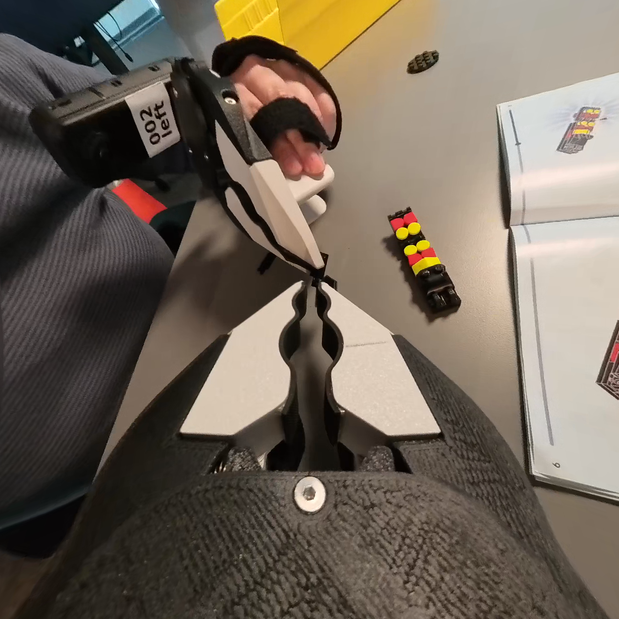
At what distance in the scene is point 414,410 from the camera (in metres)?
0.070

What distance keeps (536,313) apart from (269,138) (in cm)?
17.2

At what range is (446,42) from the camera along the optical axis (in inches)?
11.56

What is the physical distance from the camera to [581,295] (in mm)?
126

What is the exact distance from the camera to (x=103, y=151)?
170 millimetres

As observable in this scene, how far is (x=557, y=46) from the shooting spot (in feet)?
0.724

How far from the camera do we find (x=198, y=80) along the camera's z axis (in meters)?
0.151

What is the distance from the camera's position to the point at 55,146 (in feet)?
0.504

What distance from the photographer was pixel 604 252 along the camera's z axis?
0.130m

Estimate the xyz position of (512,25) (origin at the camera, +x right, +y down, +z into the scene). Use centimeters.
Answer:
(20.2, -28.1, 26.0)

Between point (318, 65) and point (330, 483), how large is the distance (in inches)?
20.16

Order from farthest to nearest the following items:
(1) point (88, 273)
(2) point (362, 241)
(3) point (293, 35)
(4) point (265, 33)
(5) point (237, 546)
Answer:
(4) point (265, 33)
(3) point (293, 35)
(1) point (88, 273)
(2) point (362, 241)
(5) point (237, 546)

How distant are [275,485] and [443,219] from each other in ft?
0.631

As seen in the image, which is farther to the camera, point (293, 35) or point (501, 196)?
point (293, 35)

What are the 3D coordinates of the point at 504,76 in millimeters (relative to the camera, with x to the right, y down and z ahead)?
(171, -202, 229)

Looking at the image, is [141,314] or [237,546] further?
[141,314]

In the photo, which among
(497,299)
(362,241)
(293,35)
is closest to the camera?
(497,299)

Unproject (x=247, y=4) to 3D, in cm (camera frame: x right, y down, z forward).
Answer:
(-9.9, -49.6, 43.6)

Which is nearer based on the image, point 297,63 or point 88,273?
point 297,63

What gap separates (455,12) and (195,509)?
0.517m

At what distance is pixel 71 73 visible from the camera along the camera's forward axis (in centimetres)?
26.4

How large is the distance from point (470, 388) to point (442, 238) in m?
0.099

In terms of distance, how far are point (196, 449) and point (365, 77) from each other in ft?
1.408
